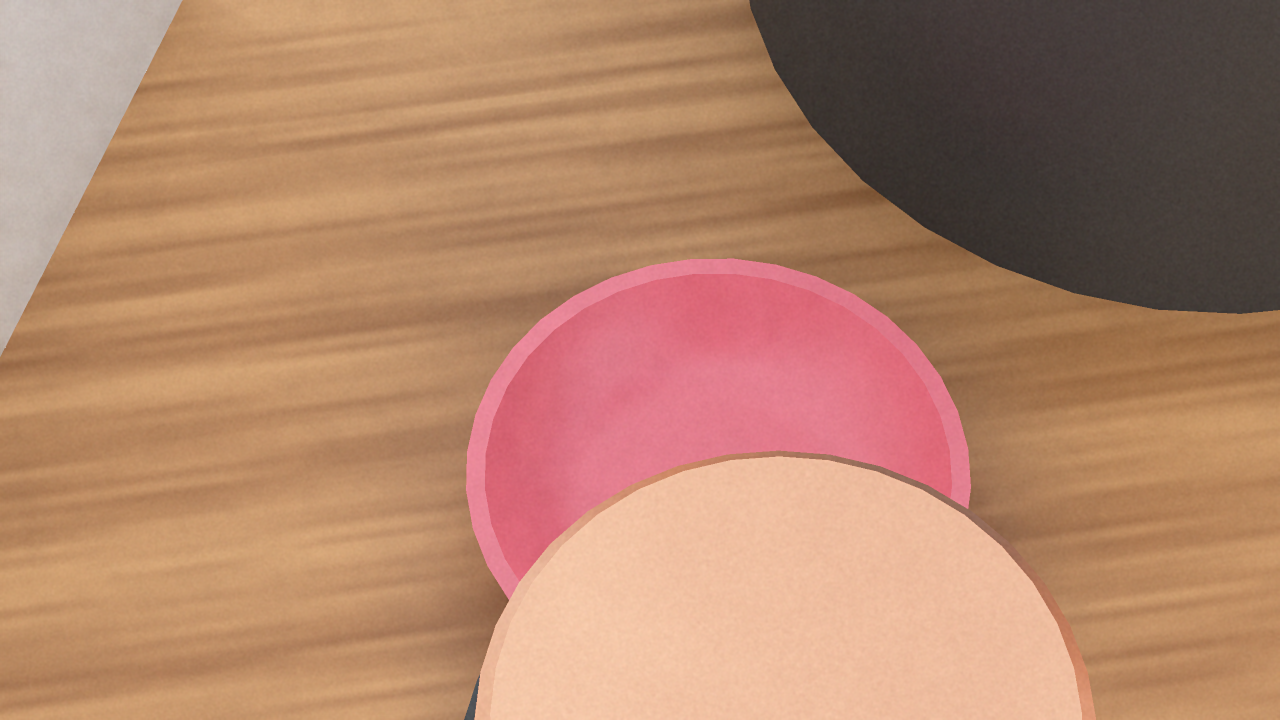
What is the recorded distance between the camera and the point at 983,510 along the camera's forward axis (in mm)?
515

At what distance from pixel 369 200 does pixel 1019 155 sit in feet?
0.381

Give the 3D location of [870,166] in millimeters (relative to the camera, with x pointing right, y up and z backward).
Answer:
(40, 34, -543)

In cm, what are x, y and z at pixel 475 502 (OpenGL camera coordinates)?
(-2.6, -2.3, -49.5)

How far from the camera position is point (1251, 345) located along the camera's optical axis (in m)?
0.531

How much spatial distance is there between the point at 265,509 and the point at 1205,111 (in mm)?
166

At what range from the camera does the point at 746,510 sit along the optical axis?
0.394 meters

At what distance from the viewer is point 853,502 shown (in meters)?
0.395

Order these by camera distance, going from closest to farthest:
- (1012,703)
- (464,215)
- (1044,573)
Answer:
(1012,703) < (1044,573) < (464,215)

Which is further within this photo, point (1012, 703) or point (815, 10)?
point (815, 10)

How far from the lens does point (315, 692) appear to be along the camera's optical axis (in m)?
0.497

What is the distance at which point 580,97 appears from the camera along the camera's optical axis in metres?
0.558

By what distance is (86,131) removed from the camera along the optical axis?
21.28 inches

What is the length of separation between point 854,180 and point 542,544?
9.4 cm

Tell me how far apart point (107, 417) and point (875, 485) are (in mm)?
175

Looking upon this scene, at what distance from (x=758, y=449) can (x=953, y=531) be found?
12.5cm

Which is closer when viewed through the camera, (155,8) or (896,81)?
(896,81)

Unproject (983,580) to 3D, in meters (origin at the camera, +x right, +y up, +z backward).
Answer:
(0.043, -0.028, -0.389)

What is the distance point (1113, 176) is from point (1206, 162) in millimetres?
16

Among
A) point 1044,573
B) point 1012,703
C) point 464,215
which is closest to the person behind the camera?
point 1012,703

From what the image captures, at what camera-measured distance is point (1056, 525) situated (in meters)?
0.513

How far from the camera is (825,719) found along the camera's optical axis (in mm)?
379
